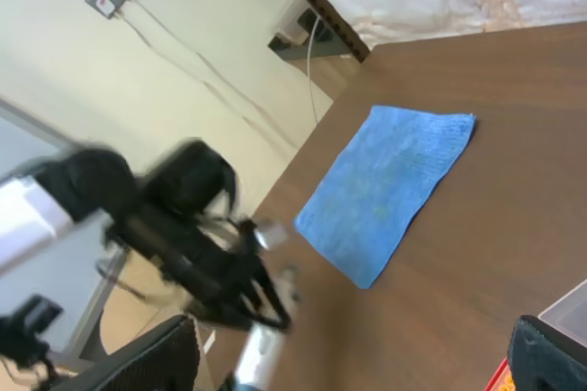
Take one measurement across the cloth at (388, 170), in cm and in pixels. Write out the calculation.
Actual span: about 30.2 cm
Edge pixels: (329, 259), (427, 113)
Span in pixels = sqrt((427 - 329)^2 + (259 - 113)^2) = 176 px
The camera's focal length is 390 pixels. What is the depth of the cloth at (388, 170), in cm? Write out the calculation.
Distance = focal length * actual span / span in pixels = 390 * 30.2 / 176 = 66.9 cm
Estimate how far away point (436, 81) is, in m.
0.715
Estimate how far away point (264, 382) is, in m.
0.412
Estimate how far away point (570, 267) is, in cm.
38.1
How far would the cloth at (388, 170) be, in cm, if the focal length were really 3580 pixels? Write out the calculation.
Distance = focal length * actual span / span in pixels = 3580 * 30.2 / 176 = 614.3 cm
